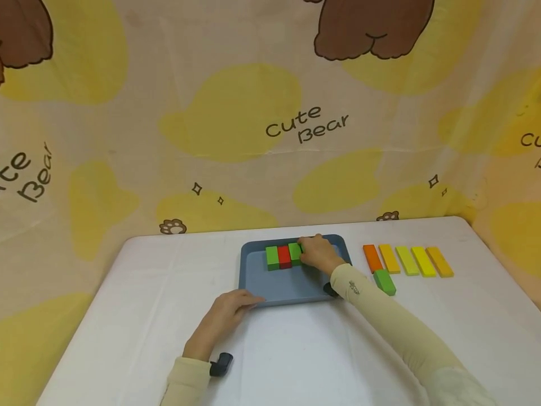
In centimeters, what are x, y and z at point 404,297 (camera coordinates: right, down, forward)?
(30.9, 24.2, 58.8)

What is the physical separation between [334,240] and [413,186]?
286 mm

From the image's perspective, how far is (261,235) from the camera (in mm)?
749

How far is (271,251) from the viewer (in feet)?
2.293

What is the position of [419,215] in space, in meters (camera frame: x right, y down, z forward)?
(0.455, 0.044, 0.774)

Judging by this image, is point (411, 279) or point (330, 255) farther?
point (411, 279)

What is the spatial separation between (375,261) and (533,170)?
1.327 ft

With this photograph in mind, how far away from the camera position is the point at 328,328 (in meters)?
0.554

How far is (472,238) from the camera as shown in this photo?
68.9 centimetres

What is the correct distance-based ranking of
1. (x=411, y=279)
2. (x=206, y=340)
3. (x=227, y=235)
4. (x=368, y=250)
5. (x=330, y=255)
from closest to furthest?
(x=206, y=340), (x=330, y=255), (x=411, y=279), (x=368, y=250), (x=227, y=235)

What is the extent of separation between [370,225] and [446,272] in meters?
0.238

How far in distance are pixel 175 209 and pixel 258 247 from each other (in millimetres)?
255

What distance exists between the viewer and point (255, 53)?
48.5cm

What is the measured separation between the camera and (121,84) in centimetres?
50.6

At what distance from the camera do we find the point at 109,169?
0.638 meters

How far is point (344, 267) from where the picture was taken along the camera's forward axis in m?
0.500

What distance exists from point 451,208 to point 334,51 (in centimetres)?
61.4

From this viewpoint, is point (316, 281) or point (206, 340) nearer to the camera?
point (206, 340)

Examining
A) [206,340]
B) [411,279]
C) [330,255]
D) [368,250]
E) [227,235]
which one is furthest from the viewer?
[227,235]

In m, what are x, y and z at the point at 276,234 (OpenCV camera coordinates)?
(0.017, 0.096, 0.743)

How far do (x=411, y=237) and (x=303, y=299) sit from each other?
0.369 metres

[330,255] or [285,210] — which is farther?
[285,210]

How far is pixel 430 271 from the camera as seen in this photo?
0.626 metres
